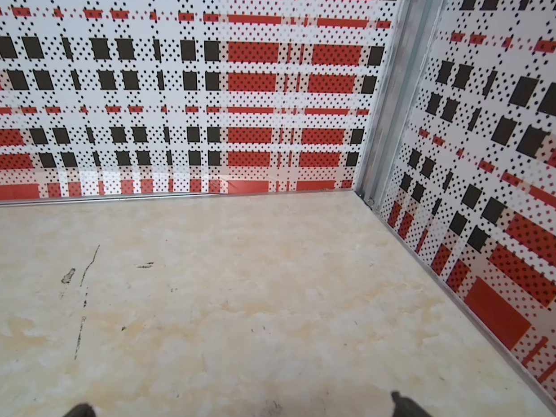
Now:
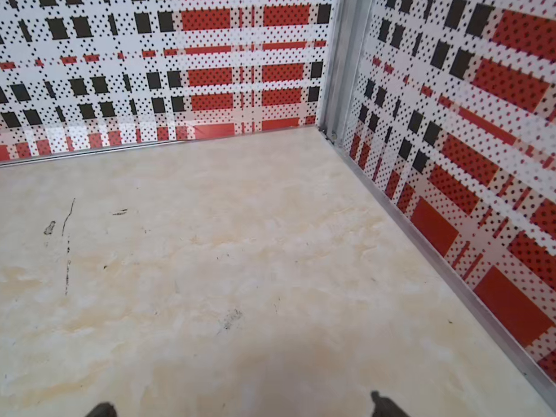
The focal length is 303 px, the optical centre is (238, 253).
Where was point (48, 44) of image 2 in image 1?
[95, 93]
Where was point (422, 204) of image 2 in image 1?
[481, 286]
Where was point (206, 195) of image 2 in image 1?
[239, 254]
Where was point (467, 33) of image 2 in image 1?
[540, 111]
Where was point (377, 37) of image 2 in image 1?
[425, 109]
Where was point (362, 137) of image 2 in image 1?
[404, 205]
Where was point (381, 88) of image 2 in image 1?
[429, 159]
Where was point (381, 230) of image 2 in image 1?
[442, 314]
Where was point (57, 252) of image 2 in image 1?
[72, 305]
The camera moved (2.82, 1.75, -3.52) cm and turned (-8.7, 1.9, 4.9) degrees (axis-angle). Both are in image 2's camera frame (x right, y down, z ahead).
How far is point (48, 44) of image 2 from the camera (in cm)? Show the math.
Same point in image 1: (95, 93)
Lens distortion: small, but non-square pixels can throw off triangulation
Depth by eye: about 40.3 cm
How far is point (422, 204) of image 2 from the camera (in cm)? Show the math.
Same point in image 1: (481, 286)
Lens distortion: small
With the camera's turn undone = (481, 286) rotated by (8.7, -1.9, -4.9) degrees = (465, 220)
Shift in x = 465 - 422 = 43 px
Pixels from centre = 465 - 238 = 227 px
Depth = (focal length * move right - pixels from centre * move ahead) / shift = (303 * 2.82 - 227 * (-3.52)) / 43 = (854.46 - (-799.04)) / 43 = 1653.5 / 43 = 38.5 cm
